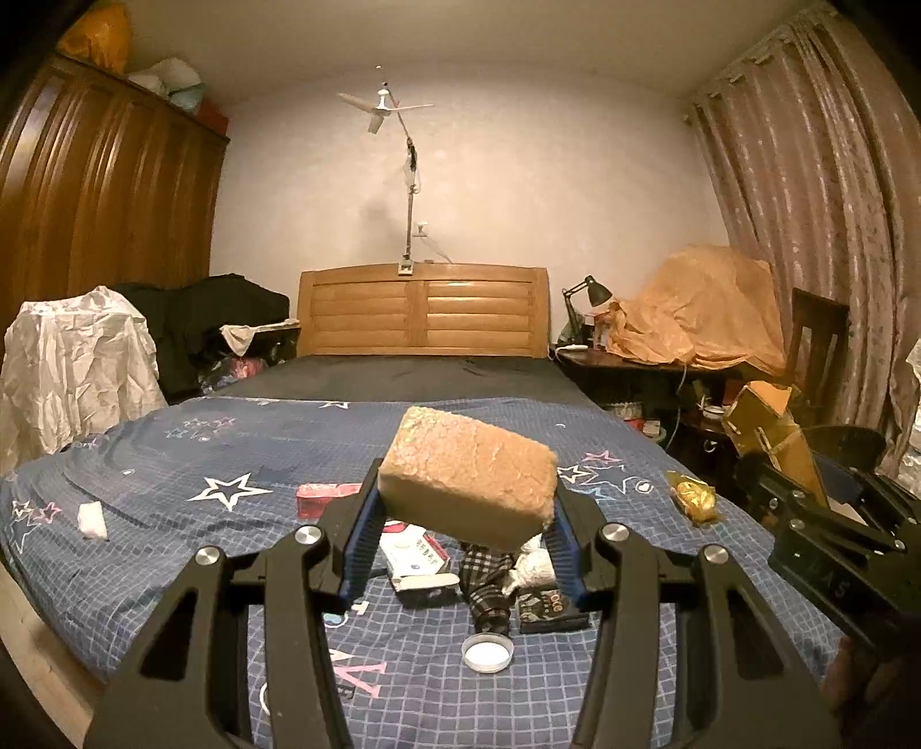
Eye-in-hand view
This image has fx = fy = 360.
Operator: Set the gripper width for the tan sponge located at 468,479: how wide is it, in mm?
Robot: 49 mm
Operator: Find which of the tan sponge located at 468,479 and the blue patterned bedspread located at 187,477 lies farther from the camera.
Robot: The blue patterned bedspread
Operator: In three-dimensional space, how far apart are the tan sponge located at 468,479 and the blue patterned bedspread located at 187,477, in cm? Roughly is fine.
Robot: 66 cm
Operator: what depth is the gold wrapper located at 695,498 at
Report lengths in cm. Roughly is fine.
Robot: 39 cm
